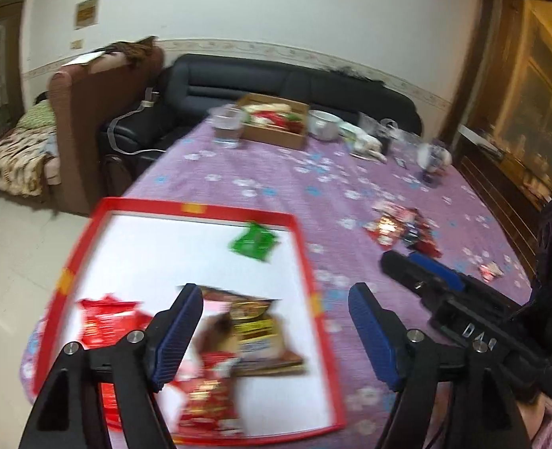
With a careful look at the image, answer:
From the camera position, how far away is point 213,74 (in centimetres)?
134.8

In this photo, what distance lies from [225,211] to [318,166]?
265 millimetres

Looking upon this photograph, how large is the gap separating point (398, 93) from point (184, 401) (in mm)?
1998

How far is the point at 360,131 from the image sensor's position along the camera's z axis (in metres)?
0.623

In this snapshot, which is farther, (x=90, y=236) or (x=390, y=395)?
(x=90, y=236)

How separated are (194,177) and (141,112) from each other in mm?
1167

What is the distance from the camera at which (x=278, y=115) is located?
654mm

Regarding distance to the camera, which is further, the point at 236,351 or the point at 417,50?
the point at 417,50

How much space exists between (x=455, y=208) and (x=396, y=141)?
29.5 centimetres

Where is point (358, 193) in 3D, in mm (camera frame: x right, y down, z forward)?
(157, -58, 449)

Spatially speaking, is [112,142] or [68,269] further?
[112,142]

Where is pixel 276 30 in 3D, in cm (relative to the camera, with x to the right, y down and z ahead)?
(0.4, -136.2, 133.3)

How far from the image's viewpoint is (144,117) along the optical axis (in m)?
1.158

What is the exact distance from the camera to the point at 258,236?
30.2cm

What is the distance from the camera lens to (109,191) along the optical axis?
1.254 meters

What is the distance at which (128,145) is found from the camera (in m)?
1.068

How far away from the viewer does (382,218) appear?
38.1cm
